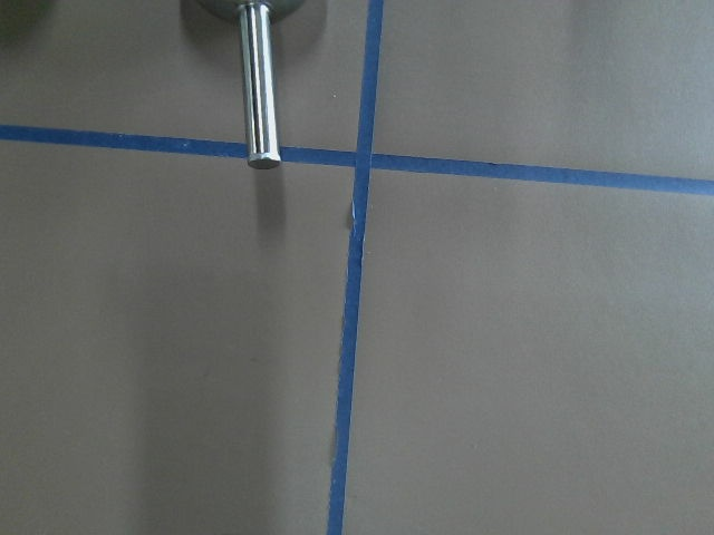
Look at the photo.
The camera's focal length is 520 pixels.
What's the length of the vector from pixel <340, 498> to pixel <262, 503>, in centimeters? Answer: 5.2
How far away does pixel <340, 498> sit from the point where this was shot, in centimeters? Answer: 34.5
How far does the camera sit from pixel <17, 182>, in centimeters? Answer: 33.9
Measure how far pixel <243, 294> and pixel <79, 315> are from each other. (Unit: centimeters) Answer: 10.8
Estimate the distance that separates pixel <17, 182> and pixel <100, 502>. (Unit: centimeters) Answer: 21.9
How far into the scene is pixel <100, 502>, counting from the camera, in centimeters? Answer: 33.9
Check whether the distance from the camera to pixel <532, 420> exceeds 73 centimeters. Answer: No.
